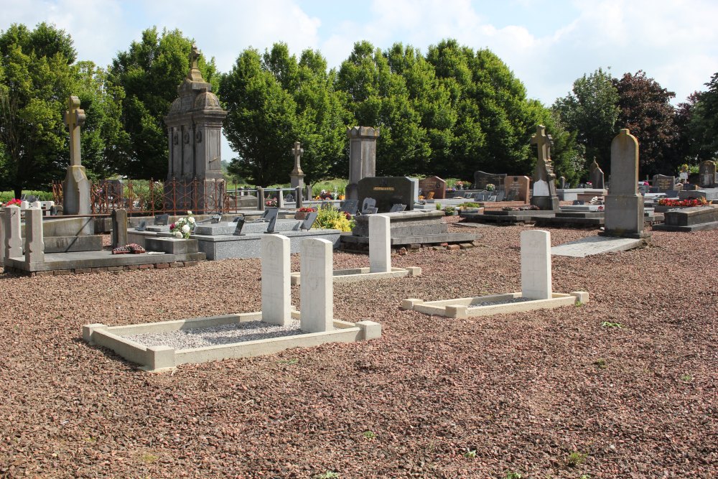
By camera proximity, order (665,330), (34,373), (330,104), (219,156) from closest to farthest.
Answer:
(34,373), (665,330), (219,156), (330,104)

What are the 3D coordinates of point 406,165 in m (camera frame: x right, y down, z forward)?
(3.37, -5.30, 52.41)

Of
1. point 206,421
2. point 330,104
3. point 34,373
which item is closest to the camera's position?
point 206,421

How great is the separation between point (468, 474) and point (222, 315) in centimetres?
472

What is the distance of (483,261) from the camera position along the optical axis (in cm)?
1359

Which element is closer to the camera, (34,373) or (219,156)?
(34,373)

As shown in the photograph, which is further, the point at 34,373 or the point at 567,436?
the point at 34,373

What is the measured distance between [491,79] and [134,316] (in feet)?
172

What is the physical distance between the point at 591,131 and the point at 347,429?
6044cm

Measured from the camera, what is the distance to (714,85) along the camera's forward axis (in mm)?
56500

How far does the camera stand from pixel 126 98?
43156mm

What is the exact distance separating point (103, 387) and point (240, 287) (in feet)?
16.9

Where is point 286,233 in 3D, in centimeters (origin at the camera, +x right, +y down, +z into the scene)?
(-150, -13, 1516)

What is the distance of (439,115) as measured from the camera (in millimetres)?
53750

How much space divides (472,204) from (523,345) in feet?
76.8

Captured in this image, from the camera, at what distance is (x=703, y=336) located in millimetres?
7328

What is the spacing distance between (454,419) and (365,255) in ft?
33.1

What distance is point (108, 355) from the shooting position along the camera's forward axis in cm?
662

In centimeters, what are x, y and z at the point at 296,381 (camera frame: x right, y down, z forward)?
(-50, 113, 580)

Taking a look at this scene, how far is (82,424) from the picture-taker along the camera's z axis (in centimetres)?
485

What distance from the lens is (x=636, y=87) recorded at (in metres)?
64.1

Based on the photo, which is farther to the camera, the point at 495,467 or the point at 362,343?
the point at 362,343

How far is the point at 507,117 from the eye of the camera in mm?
55656
